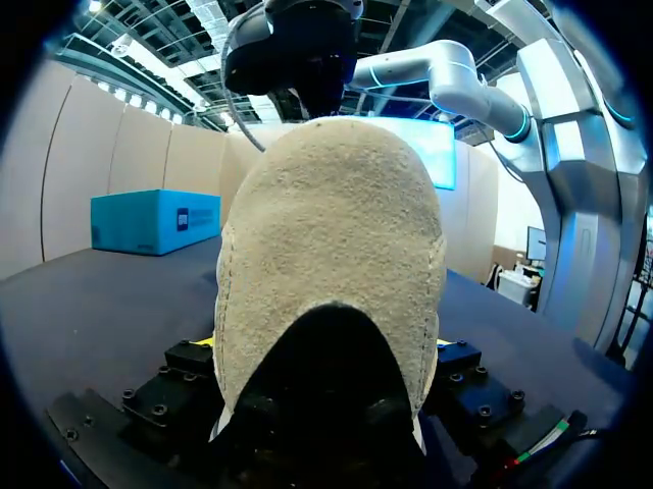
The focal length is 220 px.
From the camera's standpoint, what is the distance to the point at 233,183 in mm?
2421

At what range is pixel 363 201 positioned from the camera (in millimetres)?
67

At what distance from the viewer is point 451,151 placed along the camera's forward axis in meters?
1.579

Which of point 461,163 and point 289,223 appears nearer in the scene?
point 289,223

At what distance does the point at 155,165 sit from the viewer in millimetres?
1679

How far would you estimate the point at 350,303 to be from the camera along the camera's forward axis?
60 mm

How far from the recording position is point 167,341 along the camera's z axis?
126 millimetres

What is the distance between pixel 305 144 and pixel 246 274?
0.048 meters

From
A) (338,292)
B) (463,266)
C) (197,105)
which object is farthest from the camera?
(197,105)

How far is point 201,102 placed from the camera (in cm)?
404.6

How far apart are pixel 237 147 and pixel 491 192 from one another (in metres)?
3.409

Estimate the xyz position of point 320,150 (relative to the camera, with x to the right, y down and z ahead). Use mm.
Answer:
(-1, -34, 67)

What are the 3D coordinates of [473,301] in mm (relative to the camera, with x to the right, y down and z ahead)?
(218, 75, 254)

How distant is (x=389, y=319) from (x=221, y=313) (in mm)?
54

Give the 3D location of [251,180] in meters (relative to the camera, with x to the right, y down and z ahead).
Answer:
(-0.027, -0.025, 0.073)

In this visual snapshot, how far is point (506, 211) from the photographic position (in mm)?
2167

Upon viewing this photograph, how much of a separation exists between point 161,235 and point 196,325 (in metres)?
0.319

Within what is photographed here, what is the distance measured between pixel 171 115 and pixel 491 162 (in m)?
6.952

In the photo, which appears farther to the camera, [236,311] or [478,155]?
[478,155]

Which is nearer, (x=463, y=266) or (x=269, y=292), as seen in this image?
(x=269, y=292)

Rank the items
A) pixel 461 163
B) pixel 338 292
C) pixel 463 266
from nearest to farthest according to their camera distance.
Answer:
pixel 338 292 → pixel 461 163 → pixel 463 266

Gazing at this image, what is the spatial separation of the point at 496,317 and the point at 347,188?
267mm

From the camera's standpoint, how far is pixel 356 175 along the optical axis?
67 mm
